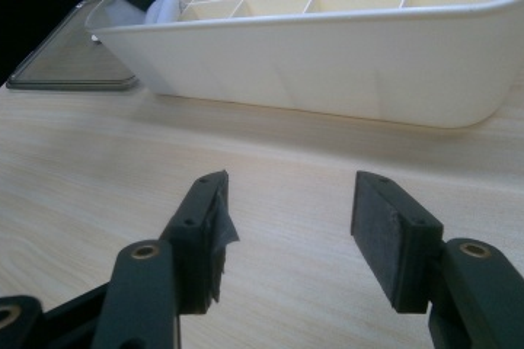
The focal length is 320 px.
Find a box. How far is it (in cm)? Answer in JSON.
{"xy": [361, 66], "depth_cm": 15.1}
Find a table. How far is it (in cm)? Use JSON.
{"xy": [64, 181], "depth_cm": 27.4}
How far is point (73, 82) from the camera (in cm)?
35.2
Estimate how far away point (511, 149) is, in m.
0.152
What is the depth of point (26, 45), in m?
0.482
